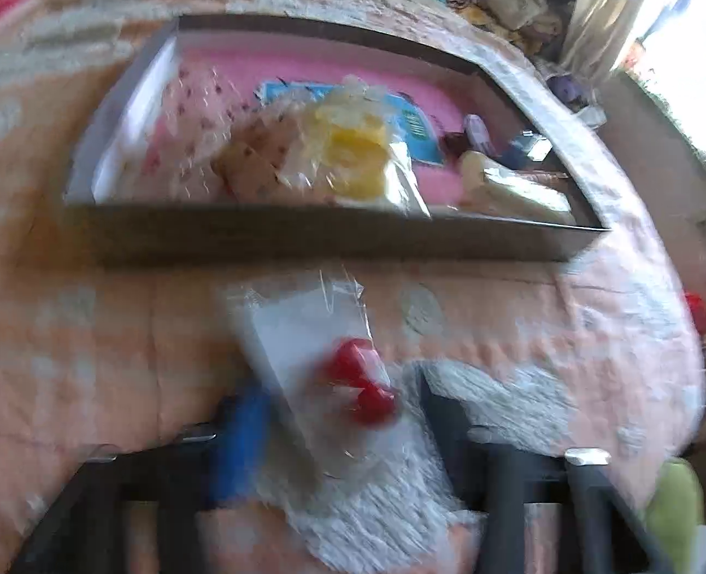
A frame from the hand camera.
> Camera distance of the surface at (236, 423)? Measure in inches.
About 3.2 inches
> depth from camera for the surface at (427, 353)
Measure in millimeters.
About 142 millimeters
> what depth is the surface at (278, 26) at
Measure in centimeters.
About 21.9 centimeters
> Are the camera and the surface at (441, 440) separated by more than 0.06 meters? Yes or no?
Yes
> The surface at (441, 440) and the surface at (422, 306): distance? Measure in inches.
About 2.9 inches
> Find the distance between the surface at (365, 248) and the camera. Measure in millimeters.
About 140 millimeters
